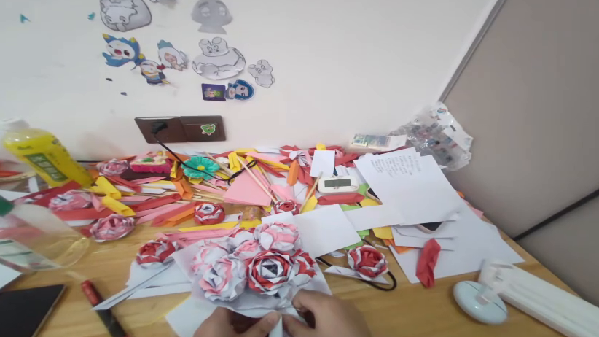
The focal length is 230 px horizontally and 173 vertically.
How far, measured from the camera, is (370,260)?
35.7 cm

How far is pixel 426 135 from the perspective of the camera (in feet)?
1.920

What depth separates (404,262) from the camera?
396 mm

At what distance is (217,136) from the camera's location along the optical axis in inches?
21.01

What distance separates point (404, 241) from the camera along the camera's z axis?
16.26 inches

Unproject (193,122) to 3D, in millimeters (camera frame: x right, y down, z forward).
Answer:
(-230, -132, 493)

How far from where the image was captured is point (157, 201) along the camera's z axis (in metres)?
0.462

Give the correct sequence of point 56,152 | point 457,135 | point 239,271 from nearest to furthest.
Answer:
point 239,271 → point 56,152 → point 457,135

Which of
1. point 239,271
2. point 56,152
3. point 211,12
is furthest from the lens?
point 56,152

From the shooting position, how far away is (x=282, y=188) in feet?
1.650

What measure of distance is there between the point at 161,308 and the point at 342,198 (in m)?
0.344

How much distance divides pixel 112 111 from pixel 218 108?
200 millimetres

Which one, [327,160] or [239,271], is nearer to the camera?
[239,271]

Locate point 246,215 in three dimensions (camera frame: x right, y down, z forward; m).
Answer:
(-0.097, 0.113, 0.435)

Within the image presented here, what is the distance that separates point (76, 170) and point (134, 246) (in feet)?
0.804

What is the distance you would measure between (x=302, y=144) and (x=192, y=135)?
0.270m

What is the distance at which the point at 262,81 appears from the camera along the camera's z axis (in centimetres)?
44.3

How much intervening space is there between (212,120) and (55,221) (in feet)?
1.076

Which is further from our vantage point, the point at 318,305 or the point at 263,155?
the point at 263,155

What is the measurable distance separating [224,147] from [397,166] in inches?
16.40

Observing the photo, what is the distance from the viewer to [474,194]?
51.2 centimetres

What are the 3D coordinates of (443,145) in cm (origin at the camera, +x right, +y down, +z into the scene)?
(34.6, -7.5, 55.4)

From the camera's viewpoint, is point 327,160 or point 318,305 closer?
point 318,305
